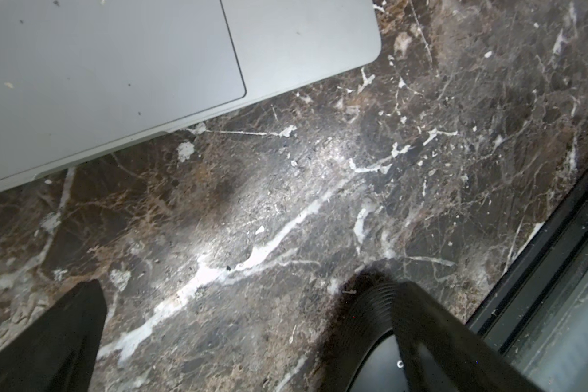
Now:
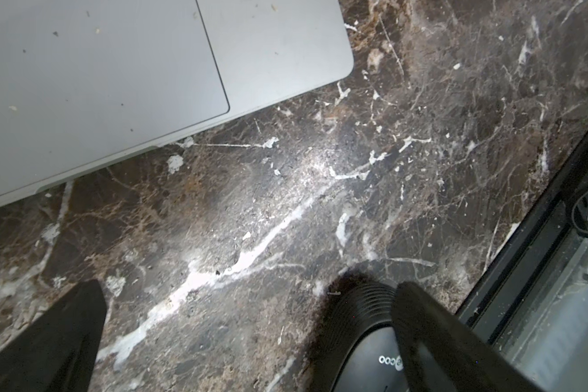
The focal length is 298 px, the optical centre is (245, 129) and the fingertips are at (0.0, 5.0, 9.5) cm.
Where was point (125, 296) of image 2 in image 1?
[130, 291]
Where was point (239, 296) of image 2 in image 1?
[250, 294]
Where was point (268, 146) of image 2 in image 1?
[286, 134]
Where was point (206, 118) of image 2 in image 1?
[220, 102]
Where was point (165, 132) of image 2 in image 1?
[176, 117]
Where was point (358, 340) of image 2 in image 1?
[377, 341]
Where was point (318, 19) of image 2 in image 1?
out of view
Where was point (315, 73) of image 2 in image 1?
[340, 56]
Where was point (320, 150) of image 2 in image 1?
[341, 141]
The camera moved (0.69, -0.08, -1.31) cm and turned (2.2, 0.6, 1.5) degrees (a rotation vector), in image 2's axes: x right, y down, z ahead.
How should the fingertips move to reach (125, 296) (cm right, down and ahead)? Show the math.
Match in image 1: (130, 291)
Lens distortion: small
Corrected for the turn = (130, 291) rotated by (-2.2, -0.6, -1.5) degrees = (128, 310)
Disparity in y = 310 − 296 = 14 px
Pixels from centre = 310 − 129 = 181 px
Depth = (focal length × move down − pixels from centre × move ahead) / disparity = (298 × (-0.08) − 181 × (-1.31)) / 14 = (-23.84 − (-237.11)) / 14 = 213.27 / 14 = 15.2 cm
Right of the camera ≈ -6.2 cm
Down from the camera ≈ 8.0 cm
From the fingertips = (right, down, depth) − fingertips = (-6.2, 8.0, 15.2) − (0.0, 5.0, 9.5) = (-6.2, 3.0, 5.7) cm
If I closed now, would that point be between the fingertips? no
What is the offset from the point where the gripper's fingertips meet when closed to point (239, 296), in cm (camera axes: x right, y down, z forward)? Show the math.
Match in image 1: (250, 294)
Lens distortion: small, but non-square pixels can throw off triangulation
Depth ≈ 17.1 cm
Right of the camera ≈ -0.4 cm
Down from the camera ≈ 9.0 cm
From the fingertips = (right, down, depth) − fingertips = (-0.4, 9.0, 17.1) − (0.0, 5.0, 9.5) = (-0.4, 4.0, 7.6) cm
If I closed now, would that point be between the fingertips? no
